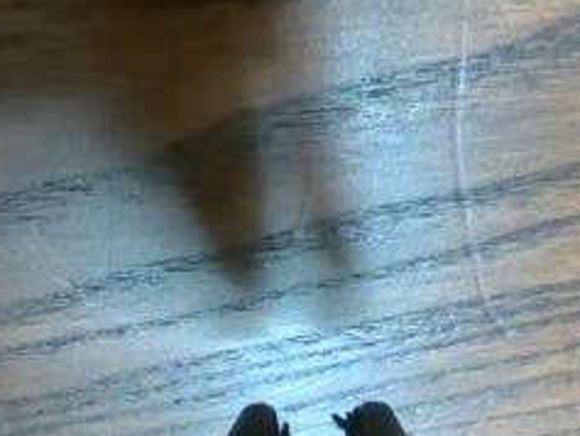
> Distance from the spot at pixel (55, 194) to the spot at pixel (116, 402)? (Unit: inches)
1.5
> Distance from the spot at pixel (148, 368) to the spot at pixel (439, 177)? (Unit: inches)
1.8
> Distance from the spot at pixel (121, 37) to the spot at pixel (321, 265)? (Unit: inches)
1.5
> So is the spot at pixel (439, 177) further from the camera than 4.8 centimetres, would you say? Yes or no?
yes
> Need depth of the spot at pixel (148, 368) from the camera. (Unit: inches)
4.2
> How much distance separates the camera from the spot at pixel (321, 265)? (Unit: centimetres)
9.8
